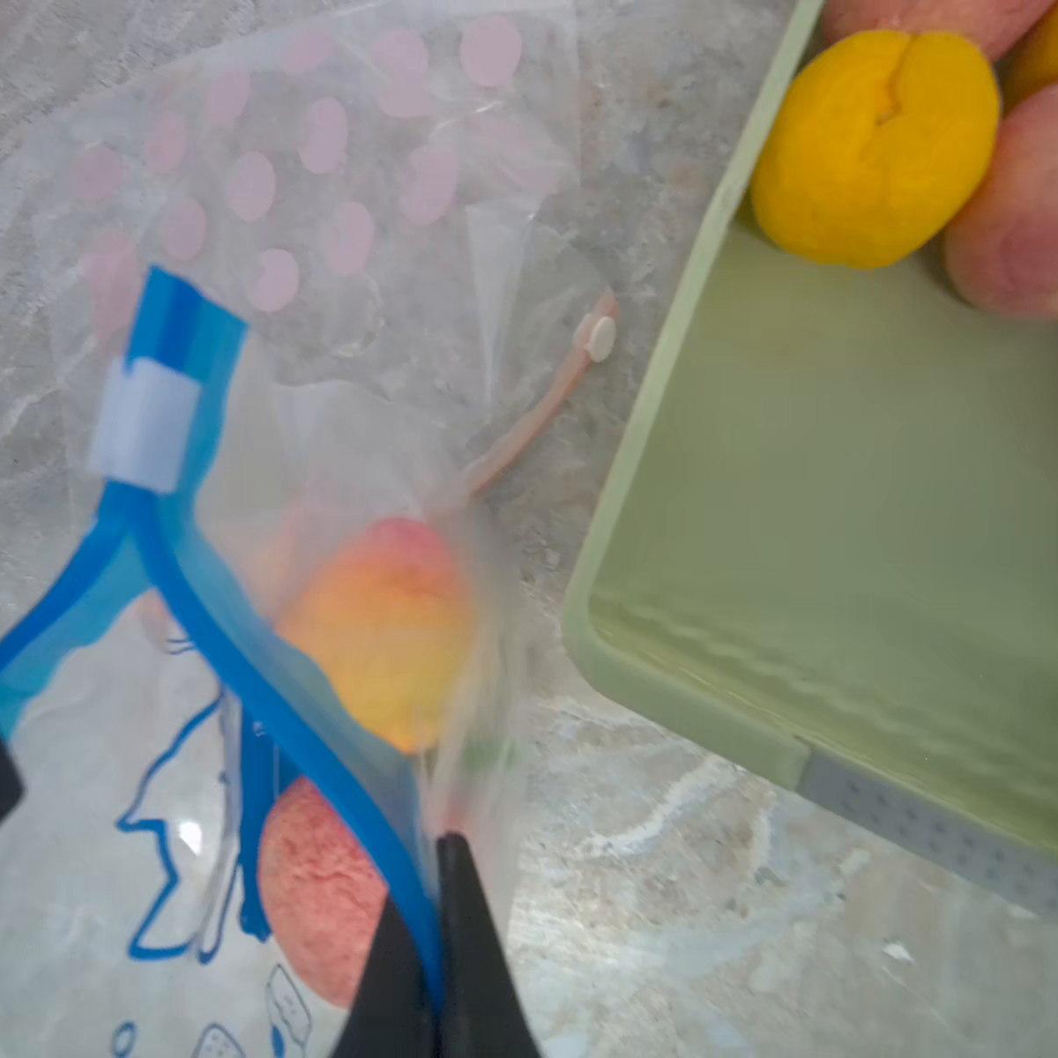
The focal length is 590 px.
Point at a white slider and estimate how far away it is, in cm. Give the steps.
Pixel: (145, 426)
Edge pixels: (100, 412), (190, 435)
Size in the image = √((190 − 100)² + (435 − 412)²) = 93 px
Physical size ≈ 1.2 cm
Distance from the camera = focal length × physical size ÷ size in the image = 590 × 1.2 ÷ 93 = 7.6 cm
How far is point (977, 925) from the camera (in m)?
0.211
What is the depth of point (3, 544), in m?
0.263
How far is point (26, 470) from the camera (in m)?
0.265
